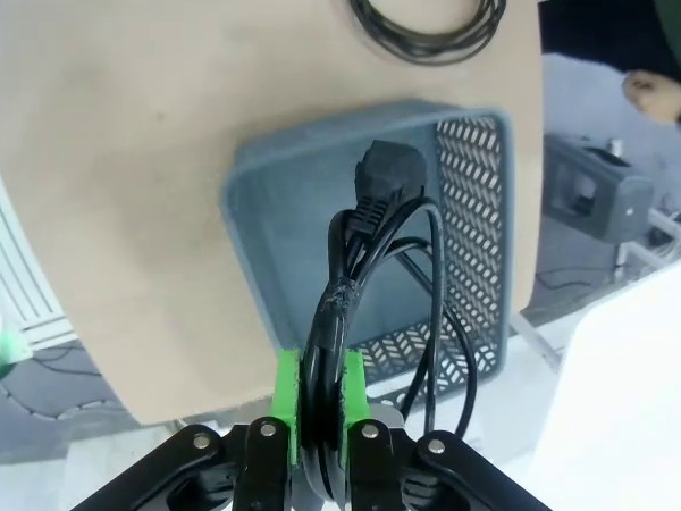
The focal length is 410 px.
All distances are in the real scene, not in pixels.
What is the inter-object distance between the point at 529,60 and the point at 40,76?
50.3 cm

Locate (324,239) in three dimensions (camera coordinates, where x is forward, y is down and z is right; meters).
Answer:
(0.433, -0.017, -0.017)

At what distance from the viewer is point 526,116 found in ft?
1.40

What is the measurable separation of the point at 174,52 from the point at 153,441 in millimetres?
1635

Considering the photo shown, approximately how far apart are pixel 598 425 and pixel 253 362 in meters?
0.94

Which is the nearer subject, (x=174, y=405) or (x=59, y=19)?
(x=59, y=19)

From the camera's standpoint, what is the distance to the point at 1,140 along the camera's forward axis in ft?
0.96

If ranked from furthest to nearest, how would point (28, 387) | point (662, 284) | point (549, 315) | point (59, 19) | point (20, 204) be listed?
point (549, 315) > point (28, 387) > point (662, 284) > point (20, 204) > point (59, 19)

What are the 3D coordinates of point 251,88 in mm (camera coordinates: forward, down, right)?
(348, -152, -81)

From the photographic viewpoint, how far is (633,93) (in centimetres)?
51.4

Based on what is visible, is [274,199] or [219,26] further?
[274,199]

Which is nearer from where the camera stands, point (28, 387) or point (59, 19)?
point (59, 19)

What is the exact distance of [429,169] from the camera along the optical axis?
1.394 ft

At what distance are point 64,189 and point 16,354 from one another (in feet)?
1.35

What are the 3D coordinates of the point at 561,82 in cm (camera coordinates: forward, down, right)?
(133.4, -67.2, 84.3)

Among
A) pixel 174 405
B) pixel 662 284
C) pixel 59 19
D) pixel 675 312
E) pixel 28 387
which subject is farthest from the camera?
pixel 28 387

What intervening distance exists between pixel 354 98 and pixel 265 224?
152 mm

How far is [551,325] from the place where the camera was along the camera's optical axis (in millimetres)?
1896

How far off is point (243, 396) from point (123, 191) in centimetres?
30.4

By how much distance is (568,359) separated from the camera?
2.267 ft

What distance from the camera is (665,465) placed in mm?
981

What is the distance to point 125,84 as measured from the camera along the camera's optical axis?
1.030 feet

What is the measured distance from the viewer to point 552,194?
154.0 cm
